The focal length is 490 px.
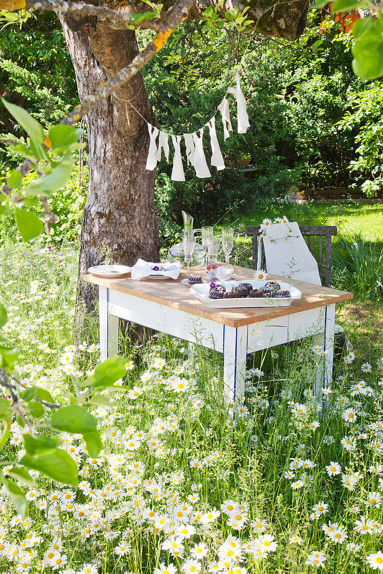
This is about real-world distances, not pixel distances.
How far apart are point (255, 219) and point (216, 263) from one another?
498 centimetres

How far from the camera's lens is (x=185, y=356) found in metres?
2.92

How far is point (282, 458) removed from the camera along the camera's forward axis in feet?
6.93

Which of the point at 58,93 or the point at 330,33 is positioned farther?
the point at 330,33

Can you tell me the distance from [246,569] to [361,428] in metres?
0.94

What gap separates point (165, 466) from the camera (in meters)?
1.86

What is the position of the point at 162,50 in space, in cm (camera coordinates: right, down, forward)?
(-40, -334, 693)

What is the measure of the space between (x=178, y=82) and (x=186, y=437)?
20.7ft

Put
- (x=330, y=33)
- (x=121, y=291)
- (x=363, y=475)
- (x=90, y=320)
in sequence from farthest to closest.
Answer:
(x=330, y=33), (x=90, y=320), (x=121, y=291), (x=363, y=475)

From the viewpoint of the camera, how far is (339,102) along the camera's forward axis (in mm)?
10297

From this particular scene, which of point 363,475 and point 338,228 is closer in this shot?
point 363,475

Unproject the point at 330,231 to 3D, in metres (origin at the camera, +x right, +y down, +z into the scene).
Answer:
(1.06, -0.42, 3.74)

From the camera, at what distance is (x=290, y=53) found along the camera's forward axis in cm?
749

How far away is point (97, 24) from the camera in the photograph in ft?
8.91

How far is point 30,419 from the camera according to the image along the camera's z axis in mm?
2258

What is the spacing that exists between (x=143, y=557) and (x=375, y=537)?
2.50ft

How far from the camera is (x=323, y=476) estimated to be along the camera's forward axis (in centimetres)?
187

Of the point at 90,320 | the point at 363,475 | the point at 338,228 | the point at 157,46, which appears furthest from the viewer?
the point at 338,228

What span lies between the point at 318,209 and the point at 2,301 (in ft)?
21.8

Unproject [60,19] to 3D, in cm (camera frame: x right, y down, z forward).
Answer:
(-82, -167, 306)

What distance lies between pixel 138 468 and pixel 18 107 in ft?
5.07

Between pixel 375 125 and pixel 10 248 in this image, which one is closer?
pixel 10 248

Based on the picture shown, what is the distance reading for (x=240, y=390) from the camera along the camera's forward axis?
226 centimetres
